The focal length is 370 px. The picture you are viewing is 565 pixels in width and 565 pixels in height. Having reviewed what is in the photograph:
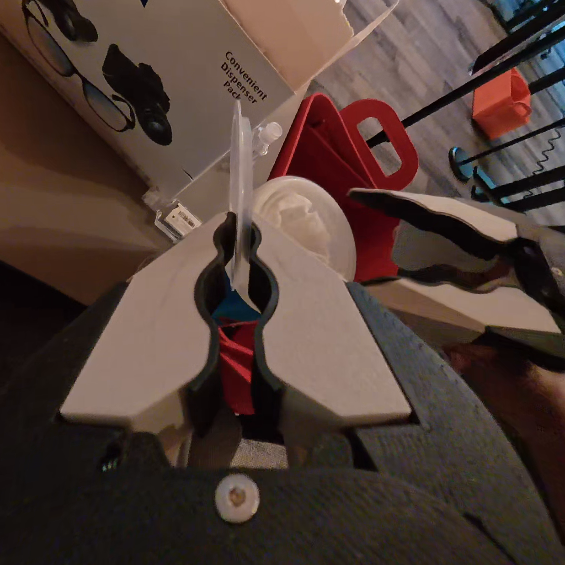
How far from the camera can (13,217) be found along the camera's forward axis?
0.289 meters

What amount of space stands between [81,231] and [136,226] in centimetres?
5.4

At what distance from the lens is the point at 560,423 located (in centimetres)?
23.8

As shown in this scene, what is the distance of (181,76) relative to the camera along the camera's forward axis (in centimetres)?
24.4

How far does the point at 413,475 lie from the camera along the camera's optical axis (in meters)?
0.062

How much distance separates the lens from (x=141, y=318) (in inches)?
3.23

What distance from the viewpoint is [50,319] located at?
0.951 feet

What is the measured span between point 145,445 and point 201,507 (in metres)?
0.015

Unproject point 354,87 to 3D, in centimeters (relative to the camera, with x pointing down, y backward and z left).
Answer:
(-110.5, -201.4, -38.2)

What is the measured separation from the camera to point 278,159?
1.713 ft

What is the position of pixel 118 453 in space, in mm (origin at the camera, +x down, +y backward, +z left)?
(27, -60, 27)

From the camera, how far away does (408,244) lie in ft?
0.868

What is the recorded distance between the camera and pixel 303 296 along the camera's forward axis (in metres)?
0.093

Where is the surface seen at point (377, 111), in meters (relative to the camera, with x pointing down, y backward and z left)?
(-0.291, -0.612, -0.154)

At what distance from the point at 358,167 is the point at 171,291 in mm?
624
